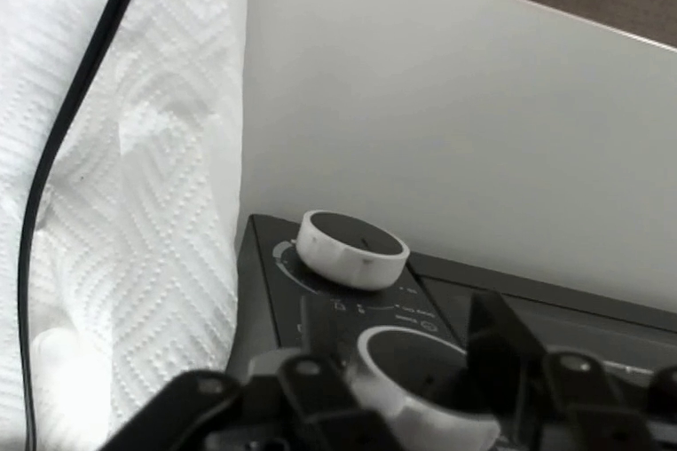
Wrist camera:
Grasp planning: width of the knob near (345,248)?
40 millimeters.

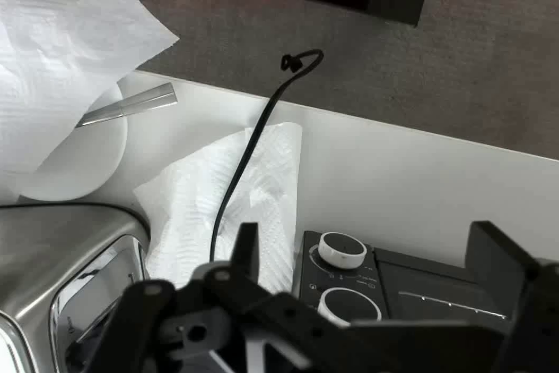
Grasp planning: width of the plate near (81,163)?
56 millimeters.

